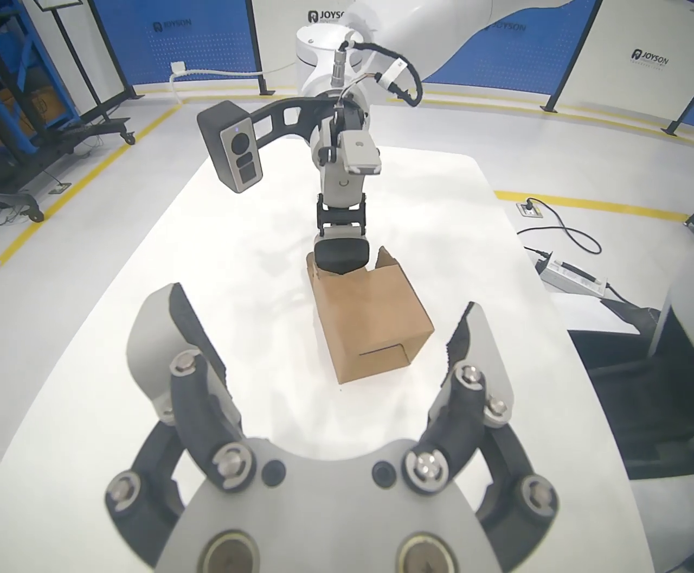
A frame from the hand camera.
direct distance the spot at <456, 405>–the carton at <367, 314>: 16.3cm
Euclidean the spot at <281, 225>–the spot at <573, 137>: 298.3cm
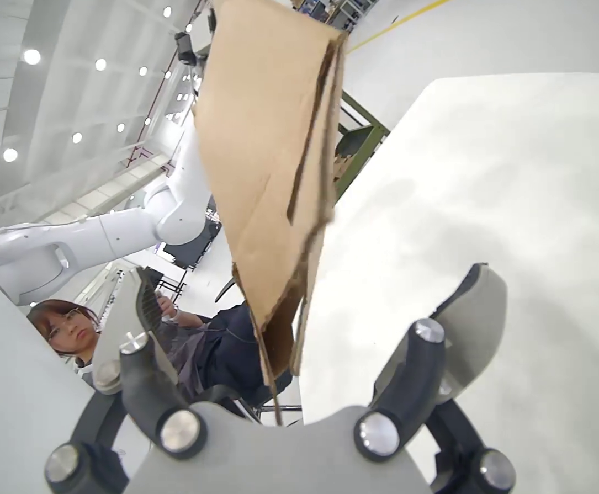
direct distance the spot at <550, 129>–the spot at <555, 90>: 6.5cm
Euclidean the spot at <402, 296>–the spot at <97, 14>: 627.7cm
